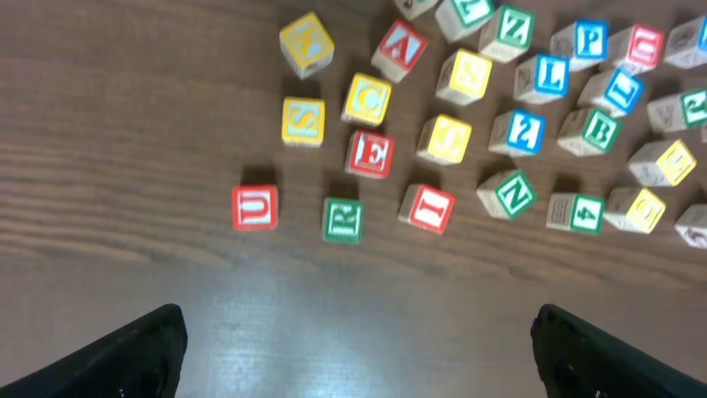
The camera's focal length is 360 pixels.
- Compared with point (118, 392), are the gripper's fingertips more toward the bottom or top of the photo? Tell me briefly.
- The gripper's fingertips are closer to the top edge than point (118, 392).
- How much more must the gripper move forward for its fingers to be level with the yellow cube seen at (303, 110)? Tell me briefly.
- Around 0.191 m forward.
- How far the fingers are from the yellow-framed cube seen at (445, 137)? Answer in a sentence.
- The fingertips are 0.211 m from the yellow-framed cube seen at (445, 137).
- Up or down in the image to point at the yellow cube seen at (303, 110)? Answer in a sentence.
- The gripper should go up.
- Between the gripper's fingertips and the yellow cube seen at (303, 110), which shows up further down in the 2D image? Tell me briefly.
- The gripper's fingertips are further down in the 2D image.
